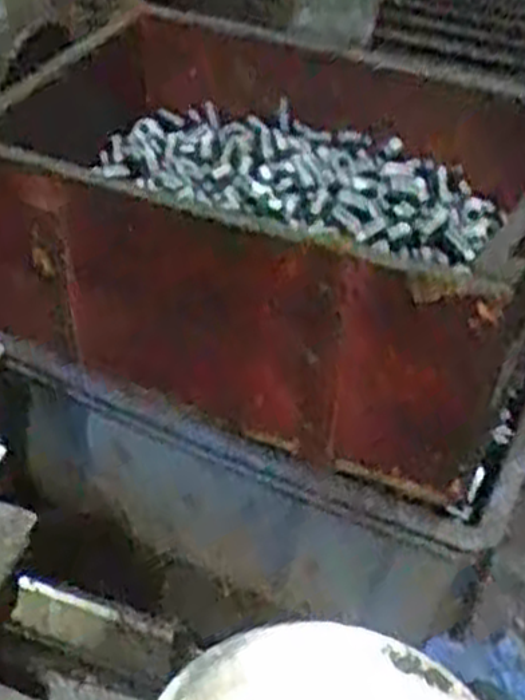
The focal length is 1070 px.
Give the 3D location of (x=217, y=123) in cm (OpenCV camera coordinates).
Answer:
(-3.4, -16.5, 80.9)

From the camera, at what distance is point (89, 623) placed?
566 mm

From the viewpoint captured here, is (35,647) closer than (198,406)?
Yes

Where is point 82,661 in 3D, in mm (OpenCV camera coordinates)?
(-98, 171, 565)

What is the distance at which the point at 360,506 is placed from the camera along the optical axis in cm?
65.6

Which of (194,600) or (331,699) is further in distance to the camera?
(194,600)

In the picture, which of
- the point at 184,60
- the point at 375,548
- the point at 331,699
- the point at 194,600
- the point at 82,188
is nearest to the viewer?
the point at 331,699

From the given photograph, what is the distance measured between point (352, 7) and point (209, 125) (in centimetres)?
21.5

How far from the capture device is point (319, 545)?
2.245 ft

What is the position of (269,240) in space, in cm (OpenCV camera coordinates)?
(0.4, -5.8, 58.7)

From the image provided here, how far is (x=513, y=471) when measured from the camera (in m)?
0.67

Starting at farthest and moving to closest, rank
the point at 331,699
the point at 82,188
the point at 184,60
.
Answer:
the point at 184,60 > the point at 82,188 > the point at 331,699

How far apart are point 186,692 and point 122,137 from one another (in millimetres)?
433

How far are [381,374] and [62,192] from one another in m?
0.21

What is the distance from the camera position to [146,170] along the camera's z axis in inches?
30.32

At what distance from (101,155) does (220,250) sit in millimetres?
233

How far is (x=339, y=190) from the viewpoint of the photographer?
2.314 ft

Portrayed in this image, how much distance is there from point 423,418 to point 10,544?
0.809ft

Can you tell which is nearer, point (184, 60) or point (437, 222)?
point (437, 222)

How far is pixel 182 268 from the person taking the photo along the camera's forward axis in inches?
24.42

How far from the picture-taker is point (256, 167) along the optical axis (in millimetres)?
742

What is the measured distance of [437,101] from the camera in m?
0.80

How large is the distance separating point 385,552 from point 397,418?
0.321 ft
